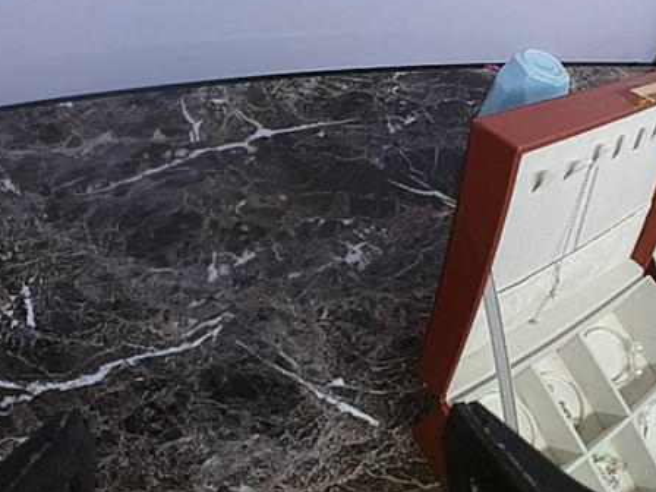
Q: Which vertical edge of the frame is the closest one to the box at (x=552, y=322), right or left?
A: right
Q: Pulling the box at (x=552, y=322) to centre it in the picture: is the trailing edge its right or left side?
A: right
Q: Dragging the lid at (x=571, y=177) to the right in the image: toward the centre or away from the centre?
A: away from the centre
